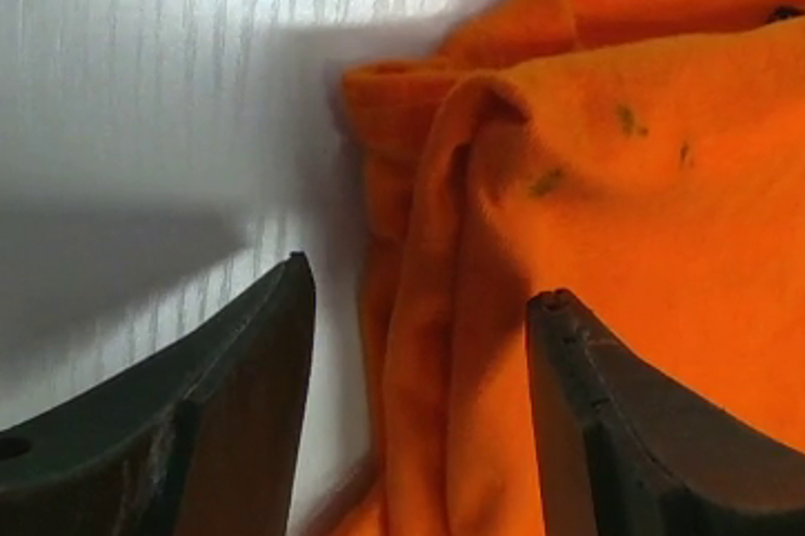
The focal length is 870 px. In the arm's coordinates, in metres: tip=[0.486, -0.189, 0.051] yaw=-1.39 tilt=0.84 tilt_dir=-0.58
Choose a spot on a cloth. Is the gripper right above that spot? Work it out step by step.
Cloth: at (774, 194)
Spot straight below the gripper: (391, 293)
Error right in the picture ~ 0.094 m
Error up in the picture ~ 0.003 m
Picture right, in the arm's axes = (cos(yaw), sin(yaw)) = (cos(-1.39), sin(-1.39)) = (0.180, -0.984)
Picture up, in the arm's axes = (-sin(yaw), cos(yaw)) = (0.984, 0.180)
Move = error right * picture right + error up * picture up = 0.094 * (0.180, -0.984) + 0.003 * (0.984, 0.180) = (0.020, -0.092) m
New position = tip + move = (0.486, -0.189) + (0.020, -0.092) = (0.506, -0.281) m
Distance to move = sqrt(0.020**2 + (-0.092)**2) = 0.094 m
Lined up (within 0.02 m)? 0.094 >= 0.02, so no
